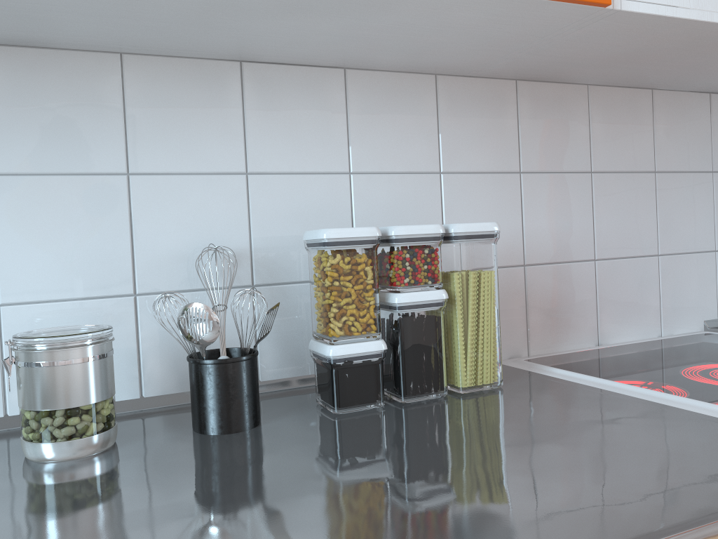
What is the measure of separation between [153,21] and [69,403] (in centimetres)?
50

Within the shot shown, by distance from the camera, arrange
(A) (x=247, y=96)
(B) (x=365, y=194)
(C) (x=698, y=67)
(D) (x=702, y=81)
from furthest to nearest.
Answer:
(D) (x=702, y=81) → (C) (x=698, y=67) → (B) (x=365, y=194) → (A) (x=247, y=96)

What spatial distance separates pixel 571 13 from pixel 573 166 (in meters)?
0.47

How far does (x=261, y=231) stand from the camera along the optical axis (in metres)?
1.04

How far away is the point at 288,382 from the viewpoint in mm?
1052

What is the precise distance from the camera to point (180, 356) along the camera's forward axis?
38.9 inches

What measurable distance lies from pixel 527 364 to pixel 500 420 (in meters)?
0.38

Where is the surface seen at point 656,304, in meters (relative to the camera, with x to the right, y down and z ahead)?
(0.71, 0.09, 1.39)

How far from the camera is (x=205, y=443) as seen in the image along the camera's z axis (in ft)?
2.52

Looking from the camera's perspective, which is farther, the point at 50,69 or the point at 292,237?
the point at 292,237

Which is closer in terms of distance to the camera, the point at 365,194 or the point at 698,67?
the point at 365,194

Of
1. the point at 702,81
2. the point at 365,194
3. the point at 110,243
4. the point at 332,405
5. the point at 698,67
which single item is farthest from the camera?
the point at 702,81

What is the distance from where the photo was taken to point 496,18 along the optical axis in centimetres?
89

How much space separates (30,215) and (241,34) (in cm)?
40

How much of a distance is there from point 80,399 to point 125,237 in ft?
0.98

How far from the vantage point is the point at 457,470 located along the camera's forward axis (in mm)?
637

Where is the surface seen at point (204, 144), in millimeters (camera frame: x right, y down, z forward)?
(-219, -190, 1001)

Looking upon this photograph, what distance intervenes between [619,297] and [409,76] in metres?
0.67

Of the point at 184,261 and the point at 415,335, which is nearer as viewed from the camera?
the point at 415,335

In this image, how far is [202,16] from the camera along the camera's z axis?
0.82 metres

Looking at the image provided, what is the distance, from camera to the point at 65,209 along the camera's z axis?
3.02 ft

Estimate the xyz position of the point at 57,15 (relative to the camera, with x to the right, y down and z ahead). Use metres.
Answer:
(-0.36, -0.32, 0.80)

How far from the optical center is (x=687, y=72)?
1.26 metres
